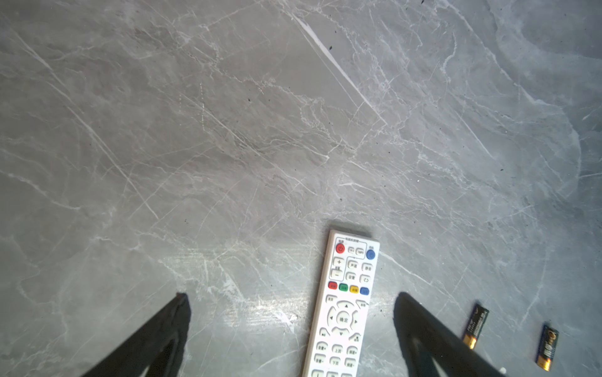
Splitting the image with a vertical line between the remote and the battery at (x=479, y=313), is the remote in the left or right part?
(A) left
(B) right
(A)

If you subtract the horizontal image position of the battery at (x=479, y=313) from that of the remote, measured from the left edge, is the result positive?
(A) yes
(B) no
(B)

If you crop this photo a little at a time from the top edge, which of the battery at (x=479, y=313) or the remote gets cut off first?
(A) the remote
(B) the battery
(A)

